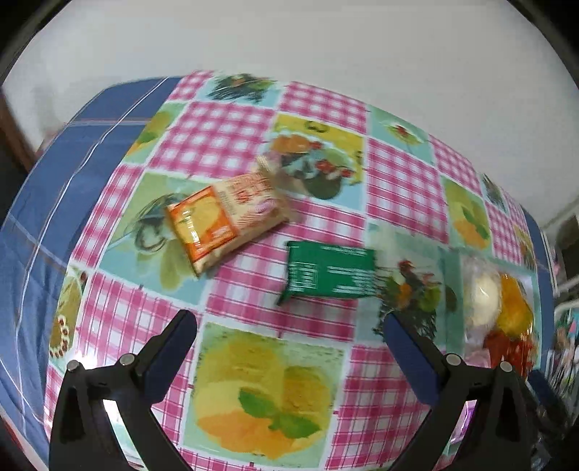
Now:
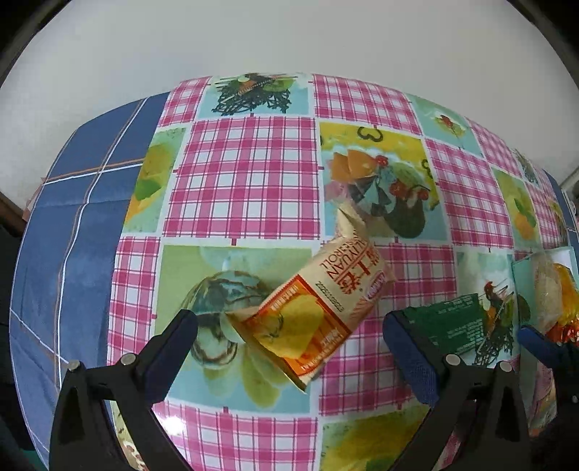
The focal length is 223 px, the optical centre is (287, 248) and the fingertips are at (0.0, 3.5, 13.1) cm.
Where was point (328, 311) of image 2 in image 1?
[223, 213]
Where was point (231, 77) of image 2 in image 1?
[229, 75]
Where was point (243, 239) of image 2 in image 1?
[195, 176]
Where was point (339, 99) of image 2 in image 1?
[302, 100]
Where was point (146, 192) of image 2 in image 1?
[145, 139]
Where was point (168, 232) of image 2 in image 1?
[150, 165]
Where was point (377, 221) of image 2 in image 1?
[295, 181]
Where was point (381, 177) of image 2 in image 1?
[311, 154]
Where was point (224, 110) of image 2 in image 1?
[216, 96]
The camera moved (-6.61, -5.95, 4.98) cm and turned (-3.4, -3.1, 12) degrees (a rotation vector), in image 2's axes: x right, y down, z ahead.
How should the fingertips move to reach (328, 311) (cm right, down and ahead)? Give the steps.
Match in image 1: (223, 213)
Lens distortion: small
Corrected for the turn = (223, 213) rotated by (3.4, 3.1, -12) degrees = (228, 213)
Disparity in x = 228 - 328 = -100 px
Pixels from centre = 228 - 287 = -59 px
Depth = (focal length * move right - pixels from centre * move ahead) / disparity = (223 * (-6.61) - (-59) * 4.98) / (-100) = (-1474.03 - (-293.82)) / (-100) = -1180.21 / (-100) = 11.8 cm
Right of the camera: about 2.2 cm
Down from the camera: about 3.5 cm
From the fingertips = (right, down, depth) - fingertips = (2.2, 3.5, 11.8) - (0.0, 3.5, 13.1) = (2.2, 0.0, -1.3) cm
Would the fingertips close on that exact spot? maybe
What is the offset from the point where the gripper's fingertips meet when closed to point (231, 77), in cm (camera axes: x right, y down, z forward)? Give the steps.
Match in image 1: (229, 75)
Lens distortion: too large to triangulate
Depth by eye: about 20.1 cm
Right of the camera: about -6.7 cm
Down from the camera: about -20.2 cm
From the fingertips = (right, down, depth) - fingertips = (-6.7, -20.2, 20.1) - (0.0, 3.5, 13.1) = (-6.7, -23.7, 7.0) cm
Would the fingertips close on that exact spot? no
